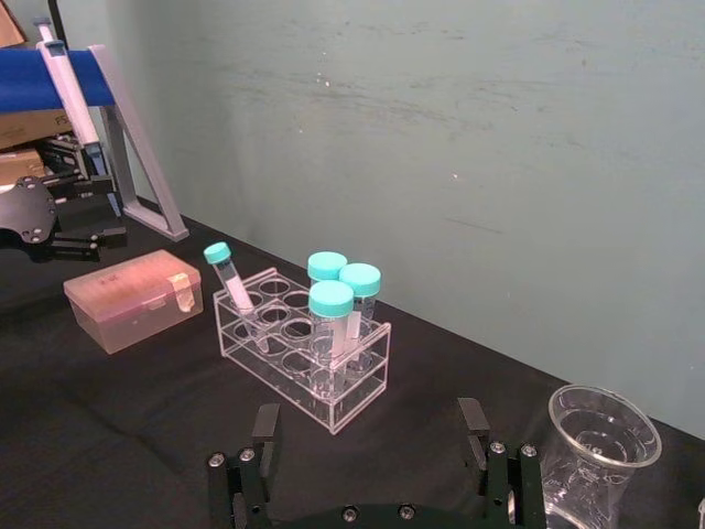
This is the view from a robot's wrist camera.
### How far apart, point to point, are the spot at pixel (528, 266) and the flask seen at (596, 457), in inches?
26

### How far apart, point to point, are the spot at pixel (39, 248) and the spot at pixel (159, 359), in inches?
6

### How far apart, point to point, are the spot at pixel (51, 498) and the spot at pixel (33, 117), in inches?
68

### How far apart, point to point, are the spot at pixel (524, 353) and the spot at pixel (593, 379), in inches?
5

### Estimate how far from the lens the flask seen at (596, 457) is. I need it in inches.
7

